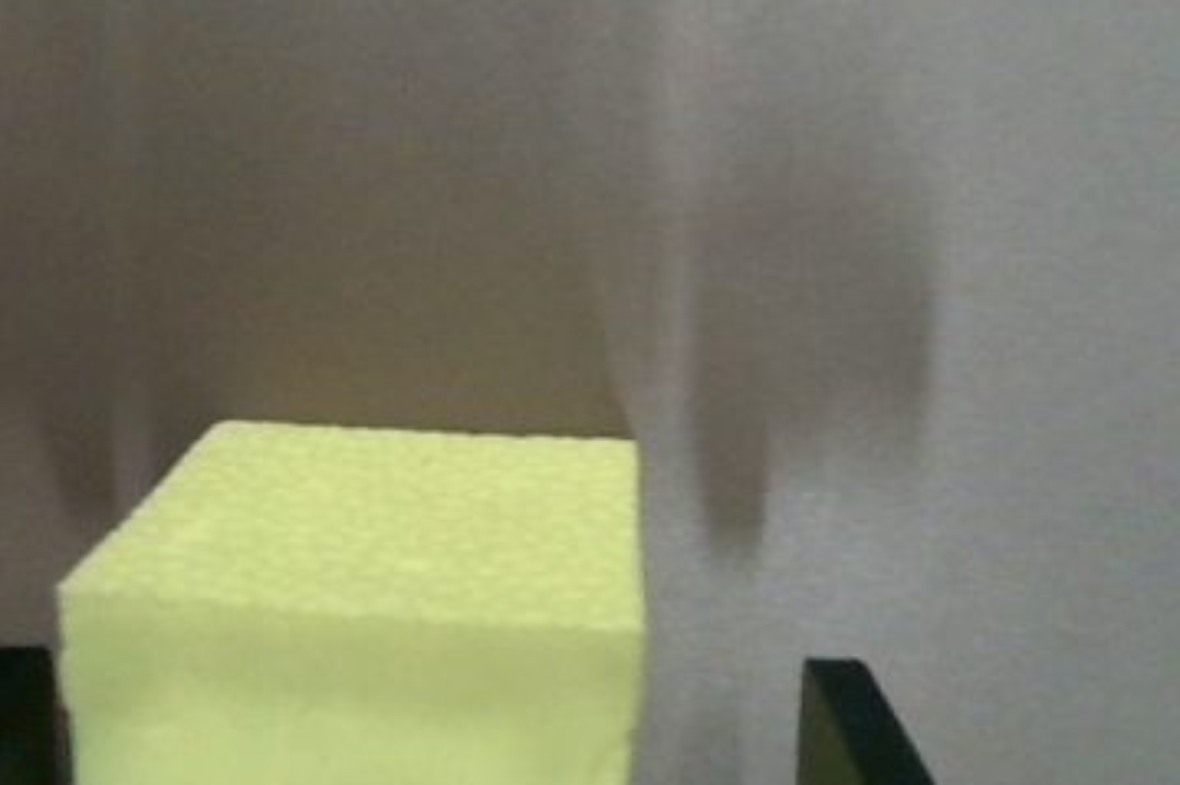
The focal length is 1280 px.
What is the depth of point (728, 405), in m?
0.178
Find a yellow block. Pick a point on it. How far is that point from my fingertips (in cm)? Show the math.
Where the fingertips would meet: pixel (430, 725), depth ≈ 16.4 cm
Yellow block: pixel (350, 655), depth ≈ 12.2 cm
Forward = object depth - fingertip depth = 12.2 - 16.4 = -4.2 cm
Right of the fingertips ≈ -0.5 cm
Down from the fingertips ≈ -2.3 cm
Total distance = √(forward² + right² + down²) = √((-4.2)² + (-0.5)² + (-2.3)²) = 4.8 cm
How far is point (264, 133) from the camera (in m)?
0.176
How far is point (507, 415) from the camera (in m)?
0.180
